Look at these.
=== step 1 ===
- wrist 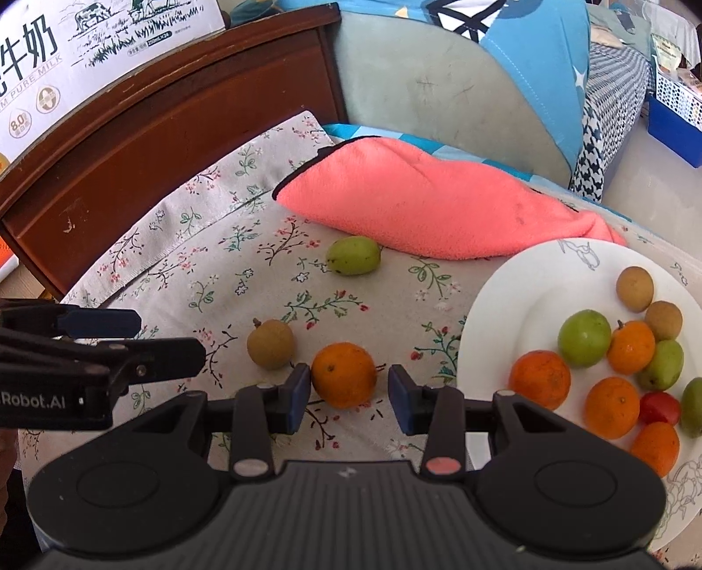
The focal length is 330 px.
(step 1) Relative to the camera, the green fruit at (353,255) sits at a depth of 211 mm.
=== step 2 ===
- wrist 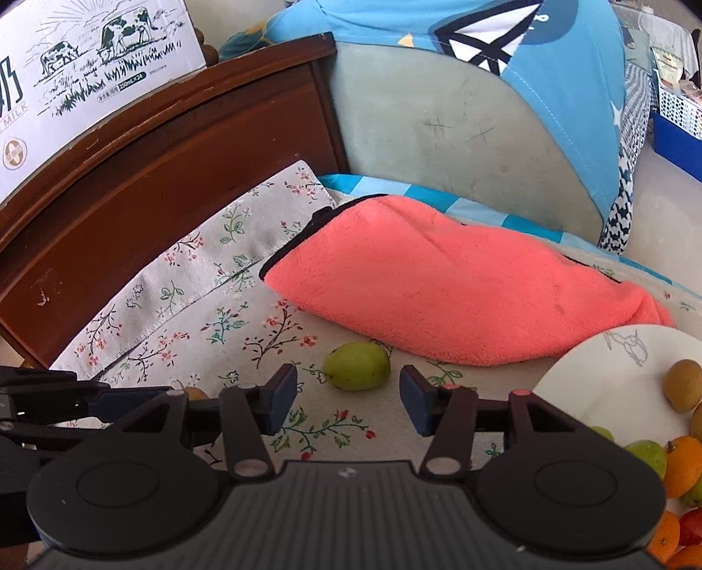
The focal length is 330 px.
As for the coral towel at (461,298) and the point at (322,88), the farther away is the point at (322,88).
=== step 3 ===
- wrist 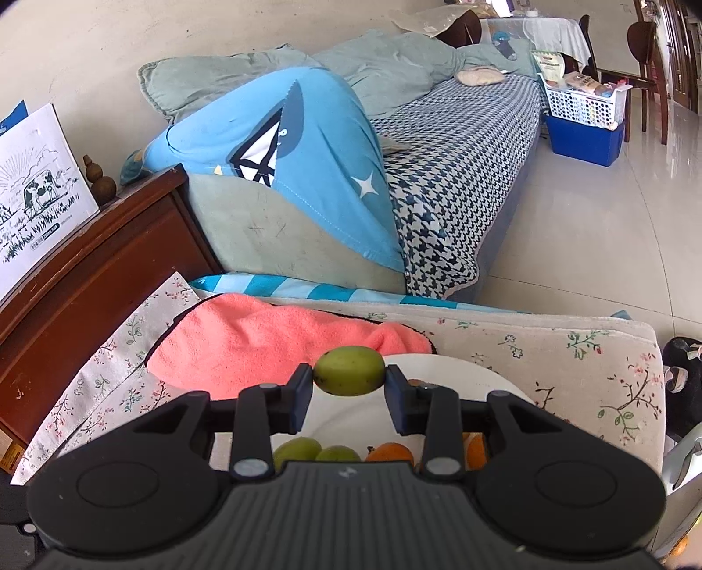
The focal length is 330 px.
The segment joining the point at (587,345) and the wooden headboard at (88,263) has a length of 552 mm.
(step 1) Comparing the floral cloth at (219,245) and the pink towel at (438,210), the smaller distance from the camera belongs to the pink towel.
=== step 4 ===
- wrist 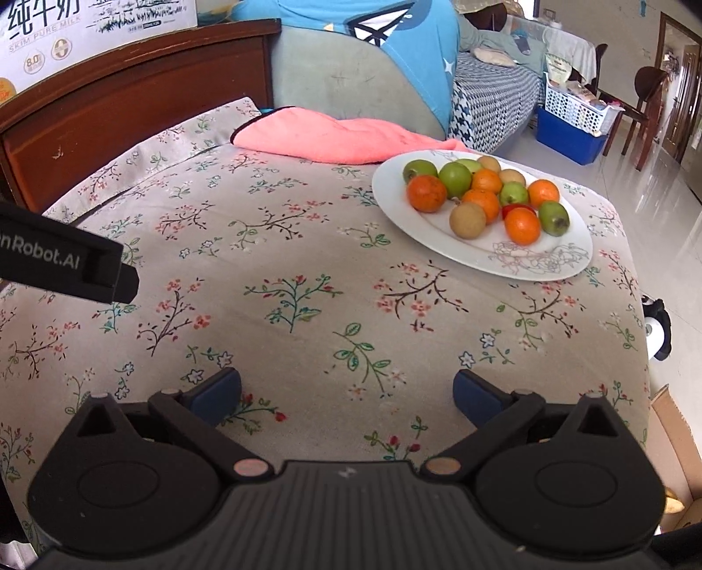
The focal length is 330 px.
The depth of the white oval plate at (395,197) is 253 mm.
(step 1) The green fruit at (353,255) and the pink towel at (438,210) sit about 70 mm from each other.
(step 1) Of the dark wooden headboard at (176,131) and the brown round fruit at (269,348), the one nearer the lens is the brown round fruit.
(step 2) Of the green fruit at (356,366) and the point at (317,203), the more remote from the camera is the point at (317,203).
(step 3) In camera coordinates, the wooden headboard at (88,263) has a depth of 333 mm.
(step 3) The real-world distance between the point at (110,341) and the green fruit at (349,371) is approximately 389 mm.
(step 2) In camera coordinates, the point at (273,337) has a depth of 218 mm.
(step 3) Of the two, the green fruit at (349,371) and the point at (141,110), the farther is the point at (141,110).
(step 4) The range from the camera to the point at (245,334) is 175 mm.
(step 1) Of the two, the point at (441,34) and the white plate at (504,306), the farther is the point at (441,34).
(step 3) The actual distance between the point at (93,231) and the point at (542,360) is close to 504 mm.
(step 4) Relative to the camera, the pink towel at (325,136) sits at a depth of 329 mm.
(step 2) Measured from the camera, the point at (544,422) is 70 mm away.
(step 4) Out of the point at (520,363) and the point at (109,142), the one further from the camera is the point at (109,142).
